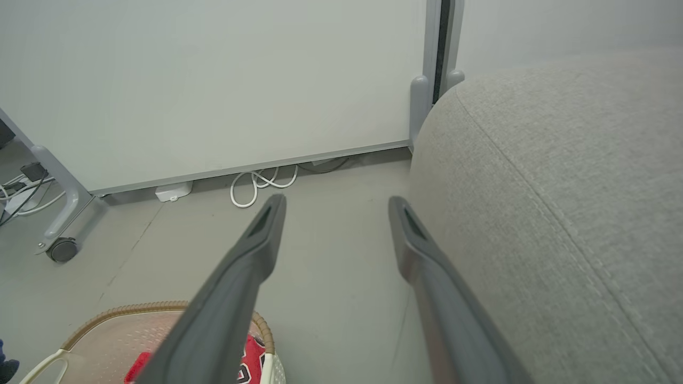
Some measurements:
The estimated depth of the castor leg at column 62, row 248 from the camera is 629 mm.
Along the camera's viewing axis, the seat at column 560, row 187 is 159 mm out.
In this image, the depth of the basket at column 159, row 308 is roughly 341 mm.
The distance between the camera and pixel column 490, row 220 comes out to 190 mm.
Of pixel column 600, row 316 and pixel column 68, row 140, the one in front from the camera's view is pixel column 600, row 316.
Between pixel column 572, row 132 and pixel column 423, row 92, the one that comes first in depth is pixel column 572, row 132.
The basket at column 159, row 308 and the castor leg at column 62, row 248 sit about 547 mm from each other.
The range from the camera to pixel column 347, row 119 is 633 mm.
